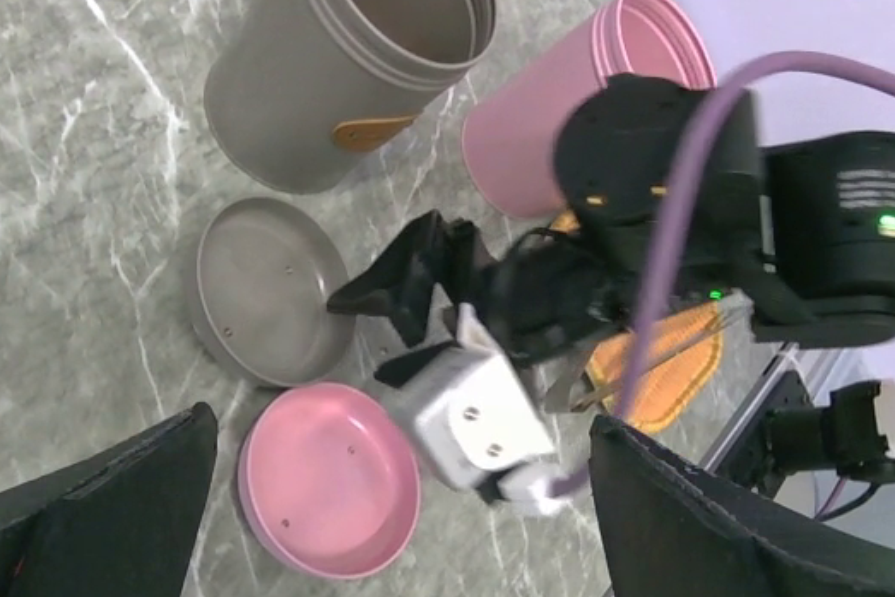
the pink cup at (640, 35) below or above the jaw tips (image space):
above
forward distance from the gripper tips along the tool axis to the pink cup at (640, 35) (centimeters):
40
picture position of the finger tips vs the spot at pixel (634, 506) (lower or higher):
higher
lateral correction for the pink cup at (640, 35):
right
